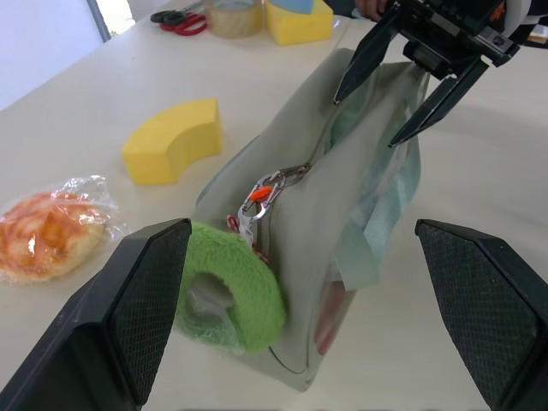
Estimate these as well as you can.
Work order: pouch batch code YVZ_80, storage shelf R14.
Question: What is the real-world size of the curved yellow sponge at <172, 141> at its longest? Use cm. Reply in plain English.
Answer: 11.7cm, roughly.

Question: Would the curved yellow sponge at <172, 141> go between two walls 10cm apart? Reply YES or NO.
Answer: YES

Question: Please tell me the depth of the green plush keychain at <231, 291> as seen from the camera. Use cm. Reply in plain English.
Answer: Close to 13.6cm.

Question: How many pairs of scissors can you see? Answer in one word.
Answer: One

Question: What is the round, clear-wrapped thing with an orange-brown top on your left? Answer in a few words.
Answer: A bread-like item in plastic wrap

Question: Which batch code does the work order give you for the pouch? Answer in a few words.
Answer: YVZ_80

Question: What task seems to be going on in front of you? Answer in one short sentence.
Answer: A grey pouch with a keychain on it is being handled by a black gripper.

